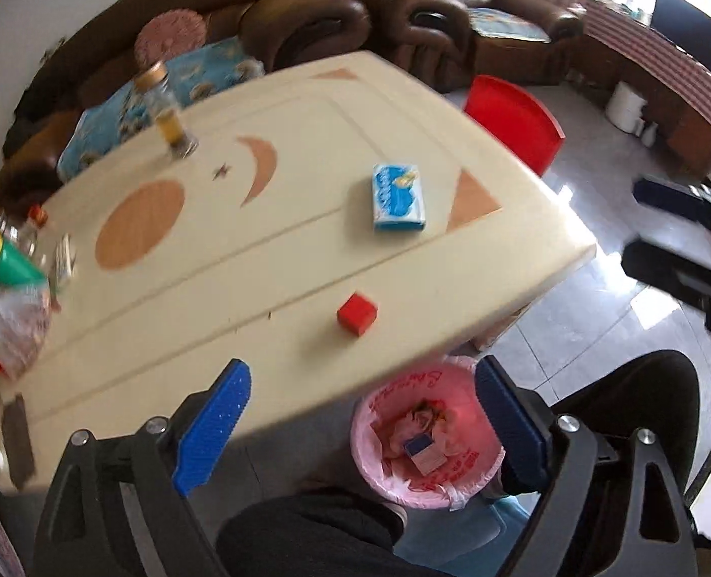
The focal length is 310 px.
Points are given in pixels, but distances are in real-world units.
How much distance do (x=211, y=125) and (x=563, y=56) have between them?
212.2 cm

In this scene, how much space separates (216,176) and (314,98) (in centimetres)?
27.5

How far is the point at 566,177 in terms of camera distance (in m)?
1.05

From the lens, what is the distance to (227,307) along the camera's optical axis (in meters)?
0.34

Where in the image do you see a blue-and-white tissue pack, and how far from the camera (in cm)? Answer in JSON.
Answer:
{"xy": [398, 198], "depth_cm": 37.4}

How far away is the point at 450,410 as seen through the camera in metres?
0.62

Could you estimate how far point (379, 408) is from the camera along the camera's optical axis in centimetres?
56.8

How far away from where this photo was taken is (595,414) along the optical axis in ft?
1.14

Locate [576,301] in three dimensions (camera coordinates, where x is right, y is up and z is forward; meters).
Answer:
(0.687, -0.046, 0.792)

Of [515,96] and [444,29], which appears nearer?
[515,96]

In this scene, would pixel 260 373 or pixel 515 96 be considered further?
pixel 515 96

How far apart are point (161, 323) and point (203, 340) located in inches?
2.91

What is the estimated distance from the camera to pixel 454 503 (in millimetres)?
370

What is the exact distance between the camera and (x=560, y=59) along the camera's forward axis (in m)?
1.25

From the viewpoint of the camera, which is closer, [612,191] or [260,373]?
[260,373]

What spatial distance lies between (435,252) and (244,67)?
3.396 feet

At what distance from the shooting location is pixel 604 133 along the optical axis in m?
1.24

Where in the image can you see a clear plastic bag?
(12, 328)

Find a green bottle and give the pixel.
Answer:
(7, 260)

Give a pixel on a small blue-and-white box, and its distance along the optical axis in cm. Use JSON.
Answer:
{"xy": [423, 452], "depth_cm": 56.2}

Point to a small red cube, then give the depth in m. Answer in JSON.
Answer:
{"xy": [356, 313], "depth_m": 0.298}

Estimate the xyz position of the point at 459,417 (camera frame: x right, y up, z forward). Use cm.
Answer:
(22.0, -27.7, 60.0)

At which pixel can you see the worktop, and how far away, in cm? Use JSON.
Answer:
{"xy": [290, 238], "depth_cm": 38.4}
